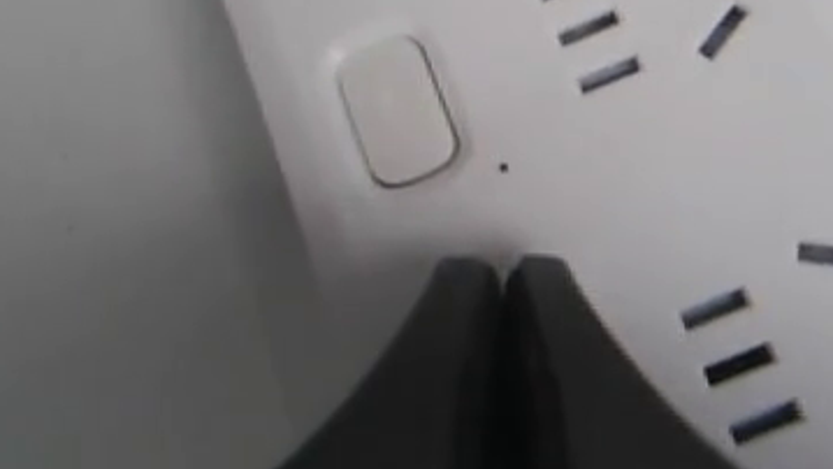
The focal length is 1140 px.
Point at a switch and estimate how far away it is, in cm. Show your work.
Location: (397, 110)
Edge pixels: (374, 44), (423, 179)
Apparent size = sqrt((423 - 374)^2 + (179 - 44)^2) = 144 px
Actual size ≈ 1.6 cm
Depth = focal length * actual size / apparent size = 1140 * 1.6 / 144 = 12.7 cm
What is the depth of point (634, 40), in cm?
12.4
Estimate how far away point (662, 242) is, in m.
0.120
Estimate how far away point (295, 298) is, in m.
0.138
